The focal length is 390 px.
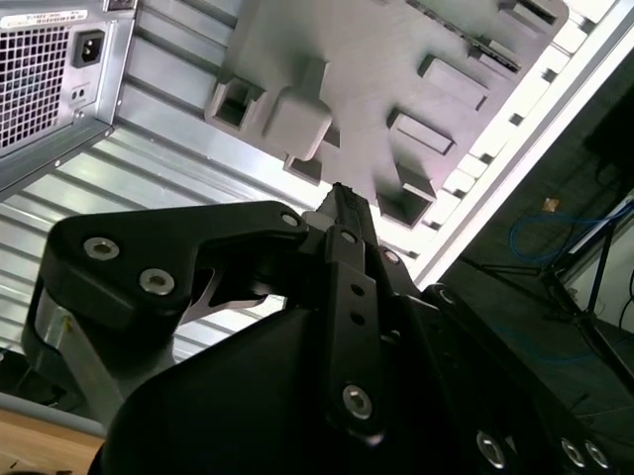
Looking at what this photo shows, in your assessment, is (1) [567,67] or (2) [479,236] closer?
(1) [567,67]

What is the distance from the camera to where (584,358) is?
1.635 meters

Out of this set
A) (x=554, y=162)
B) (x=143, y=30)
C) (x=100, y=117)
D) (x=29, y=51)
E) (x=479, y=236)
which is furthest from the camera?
(x=479, y=236)

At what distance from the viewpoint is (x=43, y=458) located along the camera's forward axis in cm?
84.7

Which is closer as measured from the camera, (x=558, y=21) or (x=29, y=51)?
(x=29, y=51)

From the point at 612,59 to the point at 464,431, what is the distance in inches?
14.10

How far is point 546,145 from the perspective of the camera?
34.2cm

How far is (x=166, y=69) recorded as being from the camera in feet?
1.057

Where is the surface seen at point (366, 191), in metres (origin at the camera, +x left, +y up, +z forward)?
(-0.047, 0.040, 0.366)

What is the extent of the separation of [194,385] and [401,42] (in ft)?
0.994

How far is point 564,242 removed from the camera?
1.326 meters

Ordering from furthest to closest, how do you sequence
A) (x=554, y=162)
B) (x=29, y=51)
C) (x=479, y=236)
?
(x=479, y=236), (x=554, y=162), (x=29, y=51)

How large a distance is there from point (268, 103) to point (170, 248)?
0.266m

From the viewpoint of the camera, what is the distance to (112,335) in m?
0.074

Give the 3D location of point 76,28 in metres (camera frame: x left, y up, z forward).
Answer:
(0.158, 0.136, 0.256)

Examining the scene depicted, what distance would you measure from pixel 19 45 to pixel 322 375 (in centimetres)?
25.4

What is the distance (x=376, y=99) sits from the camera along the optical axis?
321 millimetres

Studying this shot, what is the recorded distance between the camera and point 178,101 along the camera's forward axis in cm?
33.6

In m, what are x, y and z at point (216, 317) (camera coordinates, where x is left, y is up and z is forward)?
(0.119, -0.099, 0.468)

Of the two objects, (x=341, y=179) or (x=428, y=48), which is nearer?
(x=428, y=48)

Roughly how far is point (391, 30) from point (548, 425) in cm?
28.7

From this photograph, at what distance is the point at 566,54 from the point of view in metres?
0.305

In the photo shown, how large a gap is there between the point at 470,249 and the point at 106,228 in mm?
1393
